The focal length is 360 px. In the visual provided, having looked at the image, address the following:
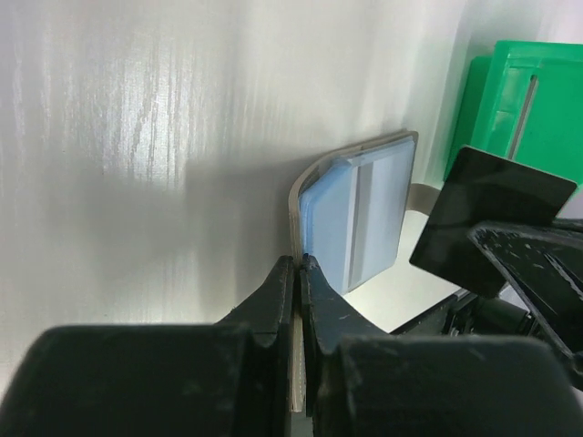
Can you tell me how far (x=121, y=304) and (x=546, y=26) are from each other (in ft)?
1.513

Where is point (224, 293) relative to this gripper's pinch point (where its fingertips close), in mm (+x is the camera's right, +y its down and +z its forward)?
(-35, 16, 20)

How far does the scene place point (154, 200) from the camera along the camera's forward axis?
128mm

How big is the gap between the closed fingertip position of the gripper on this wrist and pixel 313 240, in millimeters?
13

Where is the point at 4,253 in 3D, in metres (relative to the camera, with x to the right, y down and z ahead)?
(-0.084, 0.010, 0.101)

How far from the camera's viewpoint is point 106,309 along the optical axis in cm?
12.9

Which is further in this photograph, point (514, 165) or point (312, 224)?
point (514, 165)

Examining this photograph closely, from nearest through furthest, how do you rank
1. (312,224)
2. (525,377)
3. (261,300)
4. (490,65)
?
(525,377), (261,300), (312,224), (490,65)

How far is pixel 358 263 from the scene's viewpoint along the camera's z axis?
0.212 m

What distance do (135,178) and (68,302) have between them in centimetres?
4.7

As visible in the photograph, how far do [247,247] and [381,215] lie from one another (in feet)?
0.299

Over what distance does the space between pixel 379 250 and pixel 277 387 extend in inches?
7.35

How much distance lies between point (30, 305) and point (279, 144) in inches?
4.35

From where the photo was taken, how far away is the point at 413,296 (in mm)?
349

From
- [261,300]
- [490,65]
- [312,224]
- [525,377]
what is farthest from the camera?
[490,65]

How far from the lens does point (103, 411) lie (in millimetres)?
30

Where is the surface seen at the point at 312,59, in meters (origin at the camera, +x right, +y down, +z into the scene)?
(0.008, -0.072, 0.159)

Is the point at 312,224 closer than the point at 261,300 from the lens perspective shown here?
No

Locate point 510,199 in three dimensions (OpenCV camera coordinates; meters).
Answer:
(0.112, -0.010, 0.184)

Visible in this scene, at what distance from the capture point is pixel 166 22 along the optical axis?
0.111 metres

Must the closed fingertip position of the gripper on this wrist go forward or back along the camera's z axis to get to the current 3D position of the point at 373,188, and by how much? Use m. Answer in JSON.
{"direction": "forward", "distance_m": 0.051}

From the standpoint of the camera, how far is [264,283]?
0.356 ft

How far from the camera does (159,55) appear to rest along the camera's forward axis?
113 millimetres

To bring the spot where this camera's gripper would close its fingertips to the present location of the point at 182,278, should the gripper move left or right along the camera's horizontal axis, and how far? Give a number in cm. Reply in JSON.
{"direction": "left", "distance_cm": 4.9}

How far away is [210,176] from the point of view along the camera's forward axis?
142 millimetres

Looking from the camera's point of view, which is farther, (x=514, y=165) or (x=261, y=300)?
(x=514, y=165)

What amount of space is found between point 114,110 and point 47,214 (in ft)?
0.122
